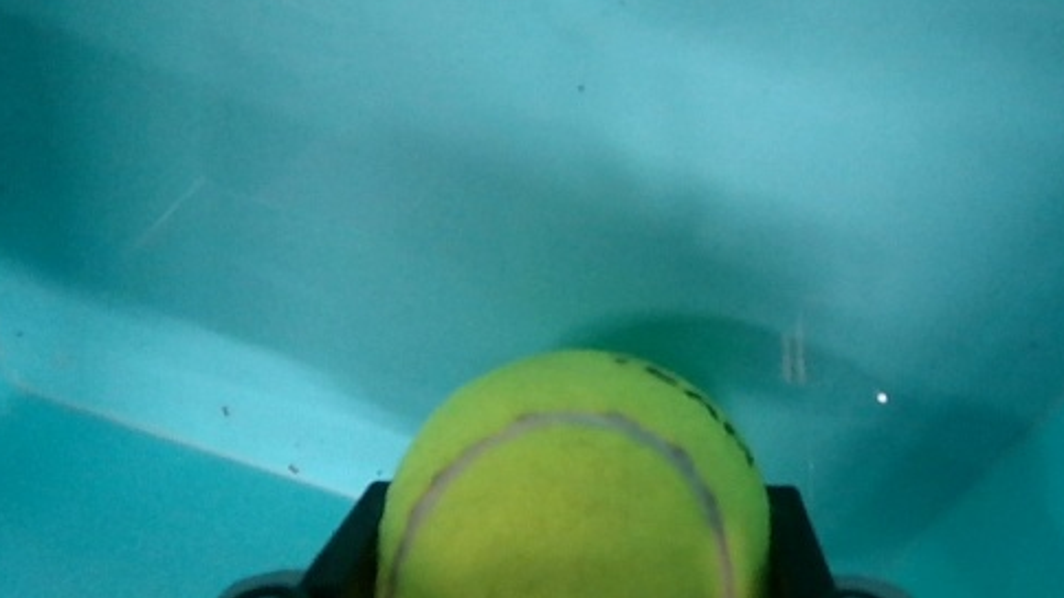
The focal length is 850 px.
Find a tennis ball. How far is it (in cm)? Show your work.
Position in the image: (574, 568)
Edge pixels: (379, 545), (766, 545)
Span in pixels = 766 - 379 = 387 px
Physical span ≈ 6.0 cm
Distance from the camera = focal length × physical span / span in pixels = 850 × 6.0 / 387 = 13.2 cm
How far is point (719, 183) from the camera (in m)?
0.145
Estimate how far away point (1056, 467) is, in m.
0.157
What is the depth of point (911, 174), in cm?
13.9
